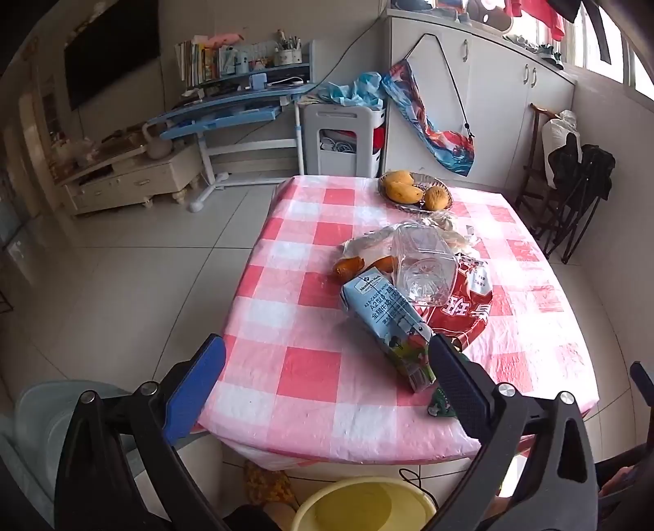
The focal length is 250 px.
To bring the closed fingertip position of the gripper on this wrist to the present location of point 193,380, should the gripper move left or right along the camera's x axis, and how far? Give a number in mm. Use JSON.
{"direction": "left", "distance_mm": 48}

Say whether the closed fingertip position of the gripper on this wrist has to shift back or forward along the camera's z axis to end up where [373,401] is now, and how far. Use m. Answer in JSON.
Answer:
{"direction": "forward", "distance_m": 0.065}

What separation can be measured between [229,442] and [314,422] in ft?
0.279

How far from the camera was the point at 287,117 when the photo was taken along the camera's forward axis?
3.841ft

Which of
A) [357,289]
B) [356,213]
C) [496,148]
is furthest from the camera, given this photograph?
[496,148]

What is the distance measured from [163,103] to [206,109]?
66.8cm

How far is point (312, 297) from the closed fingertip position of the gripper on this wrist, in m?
0.151

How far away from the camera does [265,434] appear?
174 mm

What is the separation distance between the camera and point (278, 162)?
54.44 inches

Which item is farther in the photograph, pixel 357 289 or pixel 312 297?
pixel 312 297

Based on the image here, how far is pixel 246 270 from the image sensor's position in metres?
0.312

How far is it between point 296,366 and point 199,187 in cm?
149.1

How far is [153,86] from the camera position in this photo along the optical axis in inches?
39.01

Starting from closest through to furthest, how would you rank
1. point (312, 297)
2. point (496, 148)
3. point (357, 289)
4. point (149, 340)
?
point (357, 289), point (312, 297), point (149, 340), point (496, 148)

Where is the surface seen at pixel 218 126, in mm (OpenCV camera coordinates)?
(-413, -539, 801)

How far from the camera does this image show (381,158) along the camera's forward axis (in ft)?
3.769

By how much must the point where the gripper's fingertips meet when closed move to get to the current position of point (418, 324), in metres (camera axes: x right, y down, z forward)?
(0.076, 0.012, 0.062)

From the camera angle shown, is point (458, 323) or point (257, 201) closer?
point (458, 323)

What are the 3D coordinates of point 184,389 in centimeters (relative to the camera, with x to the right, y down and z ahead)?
(-4.8, 4.2, 6.9)

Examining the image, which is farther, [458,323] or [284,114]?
[284,114]

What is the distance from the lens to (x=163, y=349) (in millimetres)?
656

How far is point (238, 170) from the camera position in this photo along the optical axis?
1441mm

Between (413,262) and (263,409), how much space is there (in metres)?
0.186

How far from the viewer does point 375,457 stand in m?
0.161

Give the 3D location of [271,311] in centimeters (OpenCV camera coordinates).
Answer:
(-5.9, 4.9, 26.7)

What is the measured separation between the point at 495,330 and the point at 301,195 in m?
0.371

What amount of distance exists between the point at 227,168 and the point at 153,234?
0.633 m
